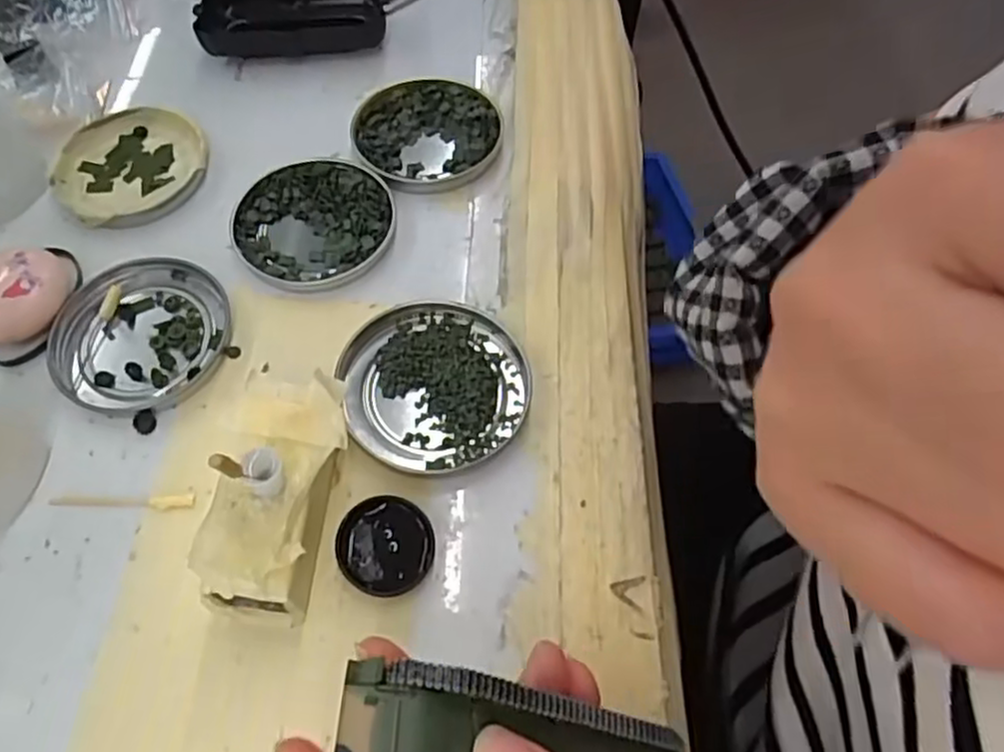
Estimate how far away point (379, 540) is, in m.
0.265
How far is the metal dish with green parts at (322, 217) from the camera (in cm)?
35.2
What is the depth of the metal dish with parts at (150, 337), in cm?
32.4
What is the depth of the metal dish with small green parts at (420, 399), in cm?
30.3
